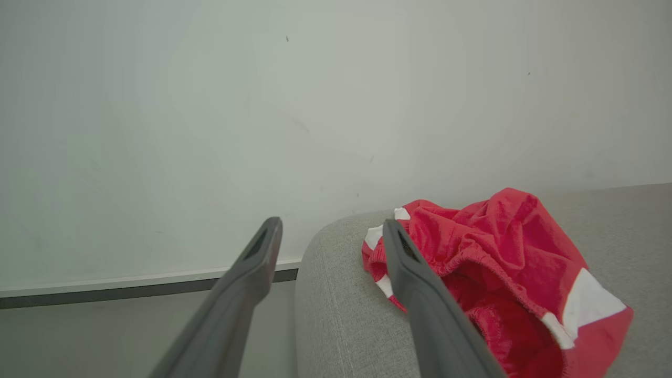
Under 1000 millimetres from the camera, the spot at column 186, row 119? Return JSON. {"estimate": true}
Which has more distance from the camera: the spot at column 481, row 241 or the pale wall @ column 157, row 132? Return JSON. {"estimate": "pale wall @ column 157, row 132"}
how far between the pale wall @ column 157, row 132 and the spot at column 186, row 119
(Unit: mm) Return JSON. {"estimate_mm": 64}
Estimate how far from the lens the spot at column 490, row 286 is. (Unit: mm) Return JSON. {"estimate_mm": 197}
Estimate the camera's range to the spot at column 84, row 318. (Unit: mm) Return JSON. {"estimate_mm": 601}
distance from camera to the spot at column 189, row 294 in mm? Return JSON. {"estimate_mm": 690}
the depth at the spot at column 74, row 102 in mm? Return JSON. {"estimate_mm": 451}
